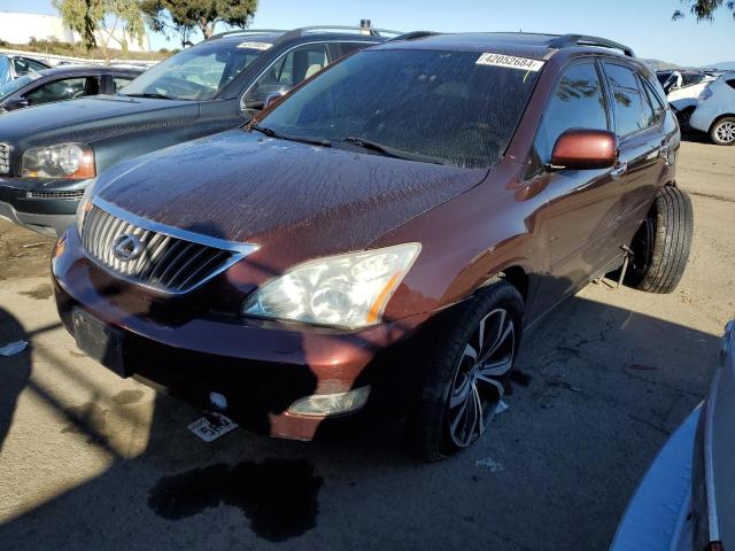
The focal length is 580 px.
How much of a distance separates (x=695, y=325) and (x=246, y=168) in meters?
3.27

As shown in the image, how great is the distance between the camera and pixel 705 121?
14.0 meters

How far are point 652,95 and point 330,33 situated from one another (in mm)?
2930

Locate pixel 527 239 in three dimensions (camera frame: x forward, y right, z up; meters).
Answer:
(2.51, 0.69, 0.16)

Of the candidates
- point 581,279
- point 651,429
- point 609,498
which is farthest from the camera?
point 581,279

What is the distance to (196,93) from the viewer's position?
493cm

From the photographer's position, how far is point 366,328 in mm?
1907

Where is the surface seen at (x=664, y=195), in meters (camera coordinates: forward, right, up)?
(4.33, 2.21, 0.59)

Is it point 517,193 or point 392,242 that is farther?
point 517,193

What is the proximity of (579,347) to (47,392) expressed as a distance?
2945 mm

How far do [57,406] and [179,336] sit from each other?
1.19 m

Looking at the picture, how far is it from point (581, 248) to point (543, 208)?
0.71 metres

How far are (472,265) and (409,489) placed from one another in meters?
0.92

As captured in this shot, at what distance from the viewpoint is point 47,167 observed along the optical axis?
3939 millimetres

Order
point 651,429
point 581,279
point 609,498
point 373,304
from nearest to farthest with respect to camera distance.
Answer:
point 373,304
point 609,498
point 651,429
point 581,279

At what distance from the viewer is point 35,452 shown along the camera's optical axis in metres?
2.41

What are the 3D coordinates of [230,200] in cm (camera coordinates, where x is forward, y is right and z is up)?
(222, -52, 29)

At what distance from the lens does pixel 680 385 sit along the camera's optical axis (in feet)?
10.5

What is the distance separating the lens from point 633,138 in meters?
3.69

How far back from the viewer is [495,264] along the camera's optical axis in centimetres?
230

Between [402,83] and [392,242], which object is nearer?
[392,242]

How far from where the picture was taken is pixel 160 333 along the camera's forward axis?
6.47 feet

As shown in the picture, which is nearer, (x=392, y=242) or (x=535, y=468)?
(x=392, y=242)
